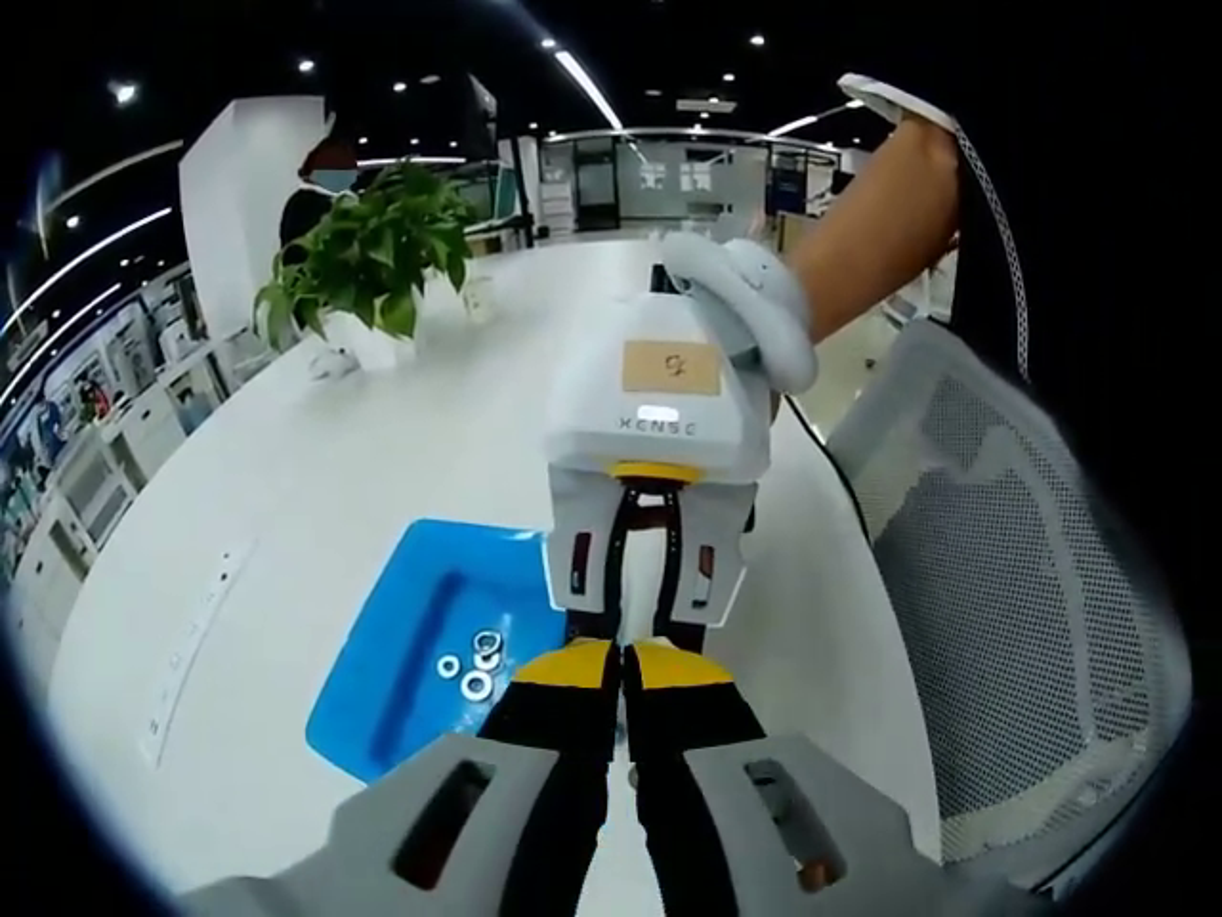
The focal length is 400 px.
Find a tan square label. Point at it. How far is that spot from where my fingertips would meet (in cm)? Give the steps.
Where the fingertips would meet: pixel (630, 650), depth ≈ 11.6 cm
Tan square label: pixel (673, 365), depth ≈ 10.7 cm
Ahead = object depth - fingertip depth = 10.7 - 11.6 = -0.9 cm
Right of the fingertips ≈ 1.1 cm
Down from the fingertips ≈ -8.4 cm
Total distance = √(ahead² + right² + down²) = √((-0.9)² + 1.1² + (-8.4)²) = 8.5 cm
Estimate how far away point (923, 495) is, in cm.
27.7
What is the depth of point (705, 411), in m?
0.104
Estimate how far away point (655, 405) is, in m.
0.105
